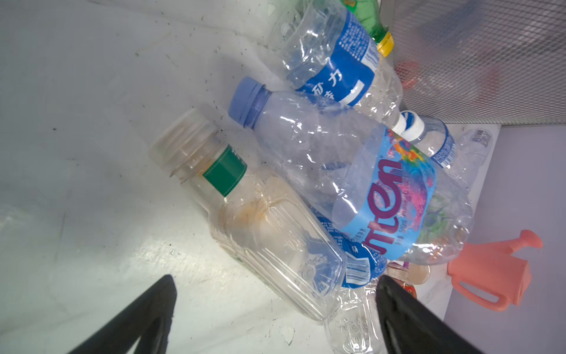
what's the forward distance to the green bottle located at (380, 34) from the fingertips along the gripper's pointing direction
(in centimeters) Looks like 16.4cm.
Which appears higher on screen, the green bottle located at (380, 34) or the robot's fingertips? In the picture, the green bottle located at (380, 34) appears higher than the robot's fingertips.
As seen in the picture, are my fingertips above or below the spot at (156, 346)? In the picture, the fingertips are above the spot at (156, 346).
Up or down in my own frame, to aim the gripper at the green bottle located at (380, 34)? Go up.
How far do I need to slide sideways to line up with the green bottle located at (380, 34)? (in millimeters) Approximately 101mm right.
